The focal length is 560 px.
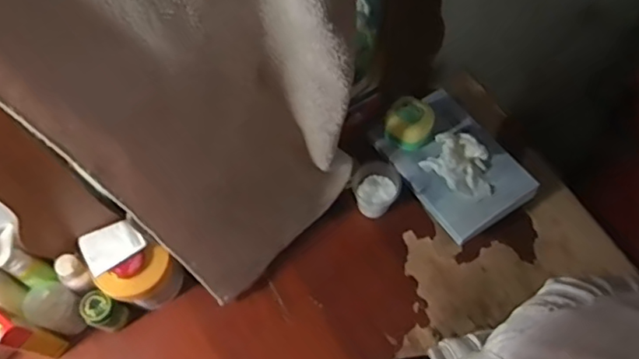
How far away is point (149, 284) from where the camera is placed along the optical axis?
684 mm

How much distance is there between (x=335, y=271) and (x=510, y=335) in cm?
43.9

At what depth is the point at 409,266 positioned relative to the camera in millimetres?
769

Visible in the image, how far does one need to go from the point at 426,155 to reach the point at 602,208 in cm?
65.7

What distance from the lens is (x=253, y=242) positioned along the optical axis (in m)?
0.71

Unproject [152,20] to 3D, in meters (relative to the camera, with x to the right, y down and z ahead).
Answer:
(-0.125, -0.119, 0.426)

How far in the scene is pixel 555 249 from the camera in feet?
2.57

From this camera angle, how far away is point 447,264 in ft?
2.53

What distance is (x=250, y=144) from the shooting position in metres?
0.65

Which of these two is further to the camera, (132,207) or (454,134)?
(454,134)

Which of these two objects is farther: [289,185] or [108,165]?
[289,185]

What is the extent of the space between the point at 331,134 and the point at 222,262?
7.97 inches

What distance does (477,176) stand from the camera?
777 mm

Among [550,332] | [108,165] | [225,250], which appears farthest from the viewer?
[225,250]

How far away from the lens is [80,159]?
0.47 metres

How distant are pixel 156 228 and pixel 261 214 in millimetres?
163

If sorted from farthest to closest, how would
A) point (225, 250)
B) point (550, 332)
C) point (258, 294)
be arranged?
1. point (258, 294)
2. point (225, 250)
3. point (550, 332)

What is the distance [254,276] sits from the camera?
0.73 metres

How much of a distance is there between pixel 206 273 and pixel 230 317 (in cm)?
11.1

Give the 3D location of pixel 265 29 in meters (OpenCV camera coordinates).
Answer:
(-0.049, -0.136, 0.510)

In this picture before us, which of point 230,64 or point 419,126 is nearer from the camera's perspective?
point 230,64

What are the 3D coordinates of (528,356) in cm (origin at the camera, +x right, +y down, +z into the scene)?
(11.5, 9.8, 30.6)

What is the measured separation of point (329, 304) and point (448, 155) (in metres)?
0.26
